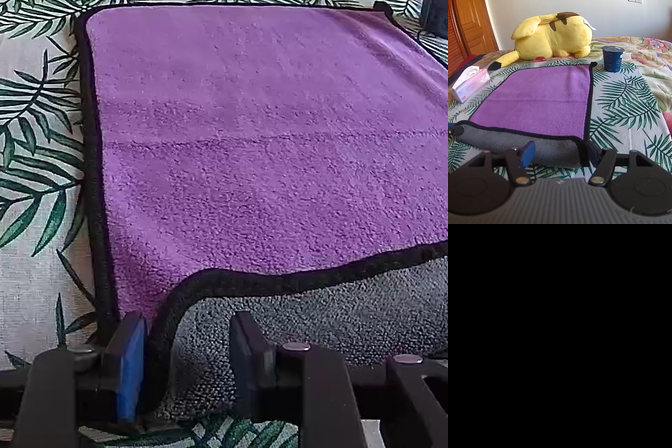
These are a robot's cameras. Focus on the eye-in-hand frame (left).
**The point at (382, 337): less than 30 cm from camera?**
Yes.

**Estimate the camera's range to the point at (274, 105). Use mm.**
Around 283 mm.

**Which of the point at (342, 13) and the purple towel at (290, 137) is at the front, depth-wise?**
The purple towel at (290, 137).

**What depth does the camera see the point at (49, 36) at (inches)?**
Around 12.7 in.

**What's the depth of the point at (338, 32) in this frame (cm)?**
Around 37.4 cm.

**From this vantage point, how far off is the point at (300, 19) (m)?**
Around 0.380 m.

